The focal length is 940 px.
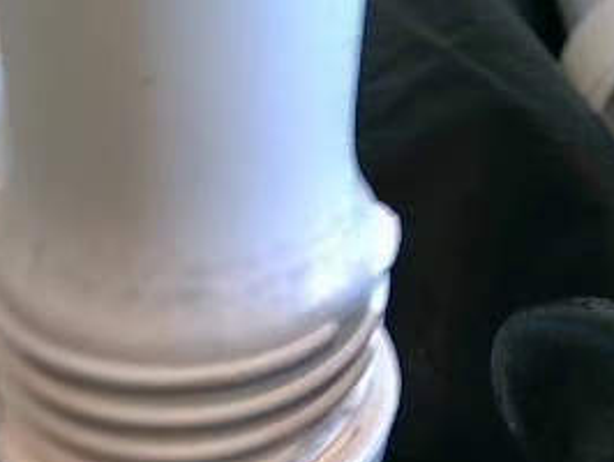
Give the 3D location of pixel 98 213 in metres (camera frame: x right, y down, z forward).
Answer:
(-0.017, -0.001, 0.074)

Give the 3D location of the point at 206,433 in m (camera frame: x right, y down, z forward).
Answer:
(-0.009, 0.018, 0.081)

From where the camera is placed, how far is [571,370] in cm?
9.0

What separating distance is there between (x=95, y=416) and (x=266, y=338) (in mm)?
17

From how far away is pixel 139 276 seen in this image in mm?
75

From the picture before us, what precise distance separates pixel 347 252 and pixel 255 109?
0.020 m

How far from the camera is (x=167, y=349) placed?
0.250ft

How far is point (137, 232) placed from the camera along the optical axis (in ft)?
0.242

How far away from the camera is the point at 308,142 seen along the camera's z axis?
0.248ft

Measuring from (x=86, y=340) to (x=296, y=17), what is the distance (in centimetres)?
3.2

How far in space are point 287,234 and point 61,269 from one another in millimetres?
20

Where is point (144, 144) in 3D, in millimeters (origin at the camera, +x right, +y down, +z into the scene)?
(-12, -7, 70)

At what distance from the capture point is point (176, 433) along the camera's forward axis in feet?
0.262

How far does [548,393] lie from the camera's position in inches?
3.64

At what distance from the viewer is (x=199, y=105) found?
0.069 meters

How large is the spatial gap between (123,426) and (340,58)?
1.43 inches

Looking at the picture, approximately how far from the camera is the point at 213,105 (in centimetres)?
6.9

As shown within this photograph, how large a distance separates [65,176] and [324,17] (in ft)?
0.078
